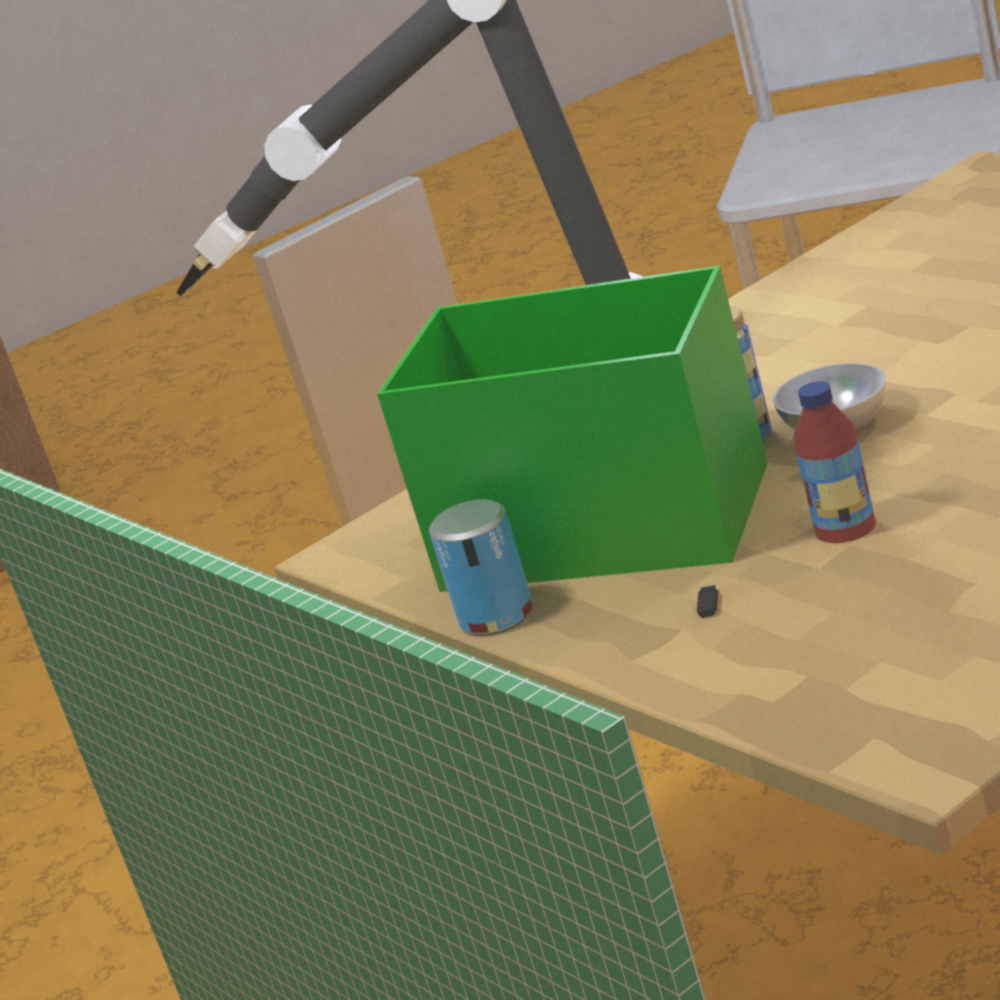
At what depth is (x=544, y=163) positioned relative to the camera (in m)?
2.451

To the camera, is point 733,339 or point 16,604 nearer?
point 733,339

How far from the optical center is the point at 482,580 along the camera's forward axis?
2.149 m

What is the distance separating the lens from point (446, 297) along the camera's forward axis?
3.744 m

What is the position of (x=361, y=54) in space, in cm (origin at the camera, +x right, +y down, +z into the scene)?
(-33.6, -108.1, 561.3)

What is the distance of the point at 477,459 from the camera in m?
2.199

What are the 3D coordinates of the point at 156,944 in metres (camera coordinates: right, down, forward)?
(-0.447, 0.579, 3.012)

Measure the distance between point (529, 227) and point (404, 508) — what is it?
2.754 meters

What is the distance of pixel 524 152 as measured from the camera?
5.672 meters

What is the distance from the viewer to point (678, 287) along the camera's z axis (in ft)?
7.455

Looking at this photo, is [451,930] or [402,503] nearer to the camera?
[451,930]

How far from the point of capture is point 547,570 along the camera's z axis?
223.9 centimetres

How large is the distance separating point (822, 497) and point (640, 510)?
17.1cm

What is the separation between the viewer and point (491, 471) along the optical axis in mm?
2202

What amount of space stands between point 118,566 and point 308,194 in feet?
12.167

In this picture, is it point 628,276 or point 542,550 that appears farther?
point 628,276

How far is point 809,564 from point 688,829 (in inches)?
34.10
